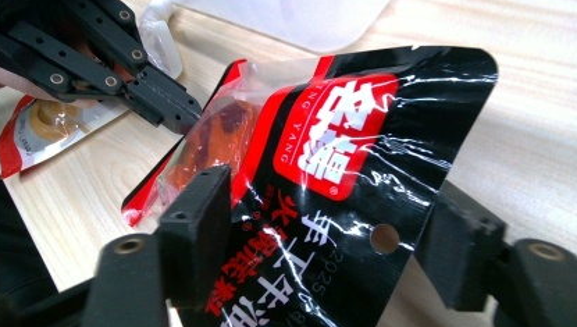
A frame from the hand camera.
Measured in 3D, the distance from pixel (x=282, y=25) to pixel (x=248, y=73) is 4.7 centimeters.
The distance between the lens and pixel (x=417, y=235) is 7.1 centimeters.
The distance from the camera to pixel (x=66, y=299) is 5.9 centimeters.
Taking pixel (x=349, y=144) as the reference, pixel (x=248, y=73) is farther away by 9.2 centimeters.
